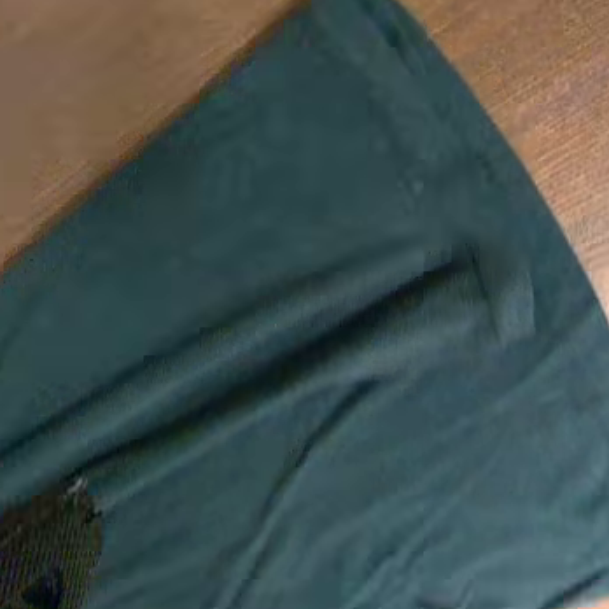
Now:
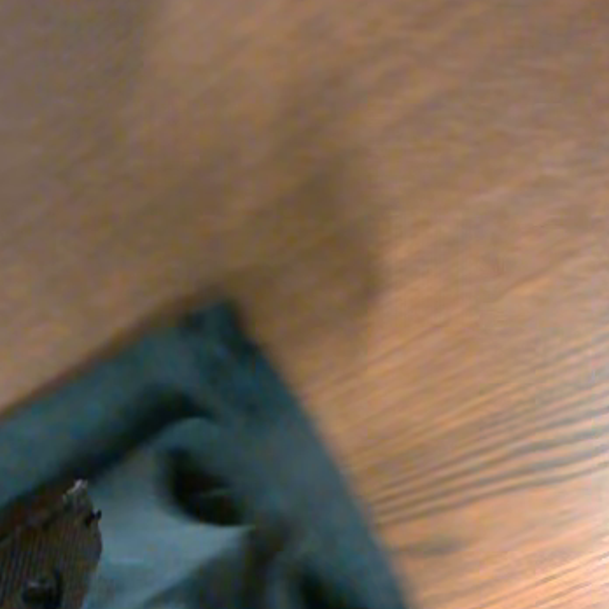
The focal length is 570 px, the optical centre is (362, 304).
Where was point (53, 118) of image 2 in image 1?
[270, 24]
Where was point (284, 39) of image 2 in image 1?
out of view
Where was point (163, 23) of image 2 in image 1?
out of view
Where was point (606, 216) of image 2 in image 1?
out of view
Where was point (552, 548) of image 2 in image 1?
out of view
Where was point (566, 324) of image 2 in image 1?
out of view
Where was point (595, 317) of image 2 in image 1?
out of view
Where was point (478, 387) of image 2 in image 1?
[582, 203]
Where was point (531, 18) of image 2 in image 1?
out of view
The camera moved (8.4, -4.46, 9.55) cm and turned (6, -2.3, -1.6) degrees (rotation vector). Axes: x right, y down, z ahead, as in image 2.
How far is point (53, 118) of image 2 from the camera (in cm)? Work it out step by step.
In image 1: (270, 24)
Lens distortion: small
With the camera's turn undone = (270, 24) rotated by (-6, 2.3, 1.6) degrees = (304, 94)
Parallax in x = 304 - 53 = 251 px
Pixels from centre = 304 - 362 = -58 px
Depth = (focal length * move right - pixels from centre * move ahead) / parallax = (570 * 8.4 - (-58) * 9.55) / 251 = (4788 - (-553.9)) / 251 = 5341.9 / 251 = 21.3 cm
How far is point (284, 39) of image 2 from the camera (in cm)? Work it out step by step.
In image 1: out of view, so can't triangulate
Depth: about 19.2 cm
